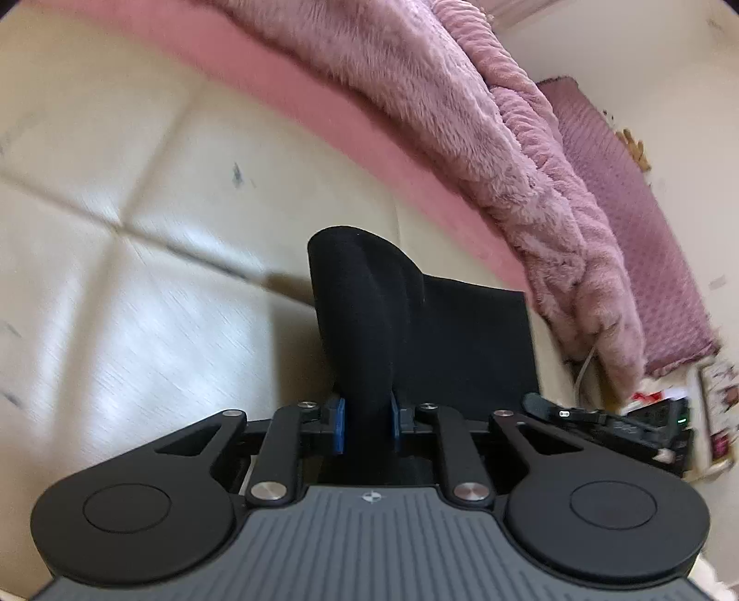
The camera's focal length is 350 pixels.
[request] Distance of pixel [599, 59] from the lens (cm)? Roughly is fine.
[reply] 122
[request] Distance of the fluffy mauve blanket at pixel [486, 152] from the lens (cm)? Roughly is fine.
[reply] 36
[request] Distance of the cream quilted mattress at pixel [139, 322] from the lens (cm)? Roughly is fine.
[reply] 12
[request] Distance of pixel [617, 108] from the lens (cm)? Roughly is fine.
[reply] 134
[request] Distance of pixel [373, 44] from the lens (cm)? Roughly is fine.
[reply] 25
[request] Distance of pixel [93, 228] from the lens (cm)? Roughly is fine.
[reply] 12
